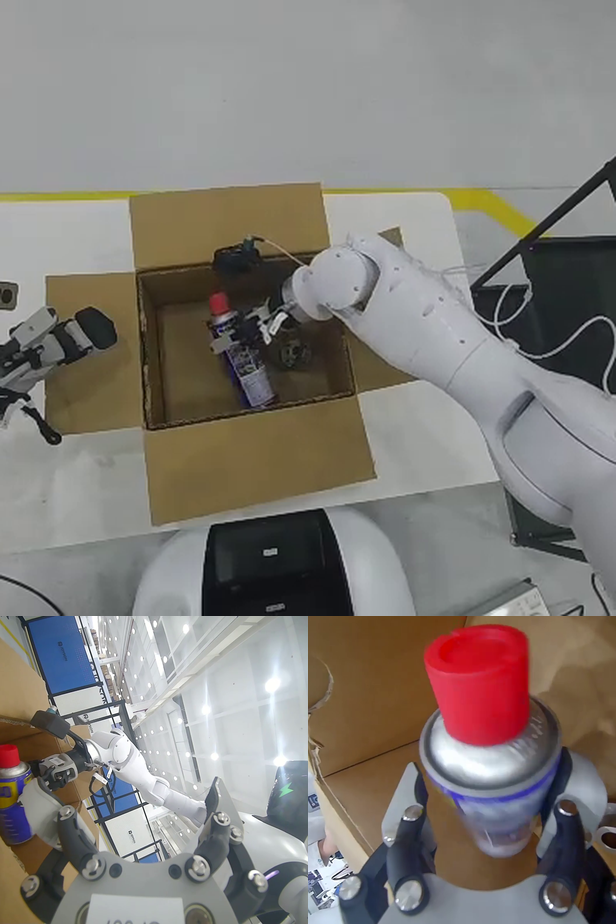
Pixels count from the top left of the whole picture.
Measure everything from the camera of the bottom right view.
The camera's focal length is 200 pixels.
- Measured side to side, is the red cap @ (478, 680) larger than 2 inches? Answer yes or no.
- No.
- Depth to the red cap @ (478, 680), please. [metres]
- Approx. 0.055 metres.
